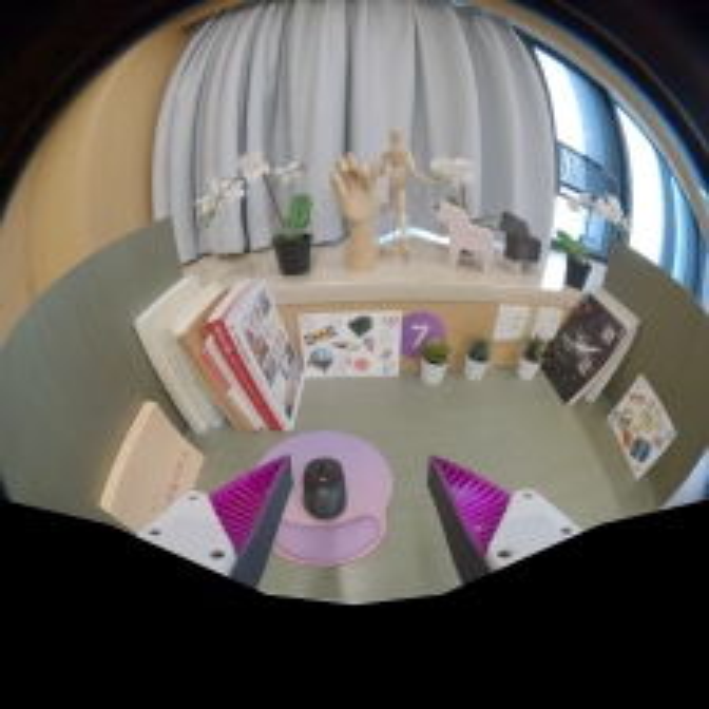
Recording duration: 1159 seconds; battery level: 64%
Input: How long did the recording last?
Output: The recording lasted 1159 seconds.
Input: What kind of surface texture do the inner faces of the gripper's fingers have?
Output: They are lined with a row of ridges or ribs.
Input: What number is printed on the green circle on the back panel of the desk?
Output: The circle is purple; it shows 7.
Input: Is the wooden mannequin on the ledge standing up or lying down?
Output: The wooden mannequin is standing upright.
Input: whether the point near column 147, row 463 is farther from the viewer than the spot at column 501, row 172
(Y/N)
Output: N.
